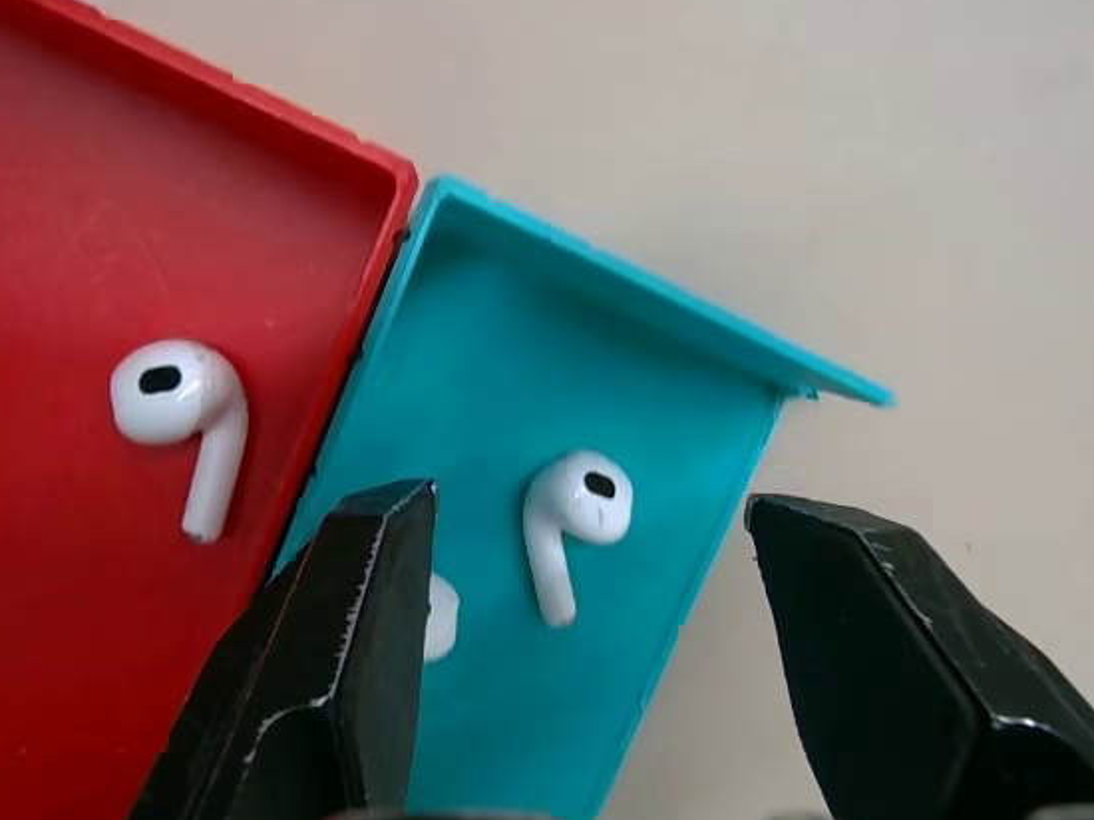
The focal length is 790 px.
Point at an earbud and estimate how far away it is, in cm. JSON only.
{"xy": [174, 391], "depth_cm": 11.1}
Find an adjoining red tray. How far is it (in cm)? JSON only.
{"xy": [120, 198], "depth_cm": 11.9}
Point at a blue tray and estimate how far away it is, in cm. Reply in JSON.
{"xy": [522, 347], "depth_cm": 12.7}
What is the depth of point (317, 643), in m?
0.065
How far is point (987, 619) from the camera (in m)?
0.069
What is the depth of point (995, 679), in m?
0.063
